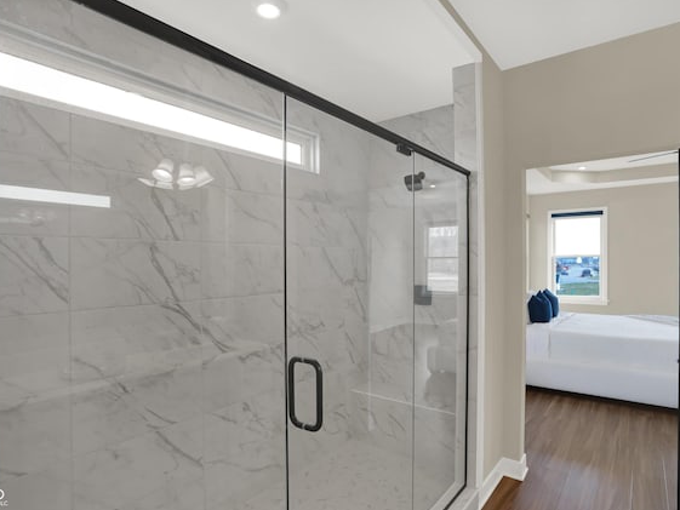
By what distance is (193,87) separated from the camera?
4.78 feet

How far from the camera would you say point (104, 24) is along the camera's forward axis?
3.60 feet

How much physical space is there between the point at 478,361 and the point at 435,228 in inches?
34.2

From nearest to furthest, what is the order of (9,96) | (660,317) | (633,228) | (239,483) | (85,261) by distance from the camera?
1. (9,96)
2. (85,261)
3. (239,483)
4. (660,317)
5. (633,228)

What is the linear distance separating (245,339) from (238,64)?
128 cm

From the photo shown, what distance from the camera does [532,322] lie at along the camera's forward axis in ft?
14.2

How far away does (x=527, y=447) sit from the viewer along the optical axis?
2.97 metres

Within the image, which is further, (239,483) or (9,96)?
(239,483)

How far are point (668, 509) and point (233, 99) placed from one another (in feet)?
10.4

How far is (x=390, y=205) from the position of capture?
2166 millimetres

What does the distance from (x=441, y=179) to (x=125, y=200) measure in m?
1.63

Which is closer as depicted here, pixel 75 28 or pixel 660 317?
pixel 75 28

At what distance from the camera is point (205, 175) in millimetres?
1878

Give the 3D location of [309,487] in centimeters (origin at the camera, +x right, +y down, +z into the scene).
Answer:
(-16, 123, 206)

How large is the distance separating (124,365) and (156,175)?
33.8 inches

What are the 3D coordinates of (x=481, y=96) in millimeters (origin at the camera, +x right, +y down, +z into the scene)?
(885, -987, 2370)

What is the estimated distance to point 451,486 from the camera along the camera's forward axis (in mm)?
2306

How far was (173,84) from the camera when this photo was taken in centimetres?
144

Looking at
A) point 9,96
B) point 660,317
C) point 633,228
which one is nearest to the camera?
point 9,96

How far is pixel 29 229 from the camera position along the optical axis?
1497 millimetres

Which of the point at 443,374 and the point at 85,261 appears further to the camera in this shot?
the point at 443,374

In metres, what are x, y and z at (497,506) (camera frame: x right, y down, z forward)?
(0.96, 1.53, 2.31)

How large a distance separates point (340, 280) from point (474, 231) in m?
0.94
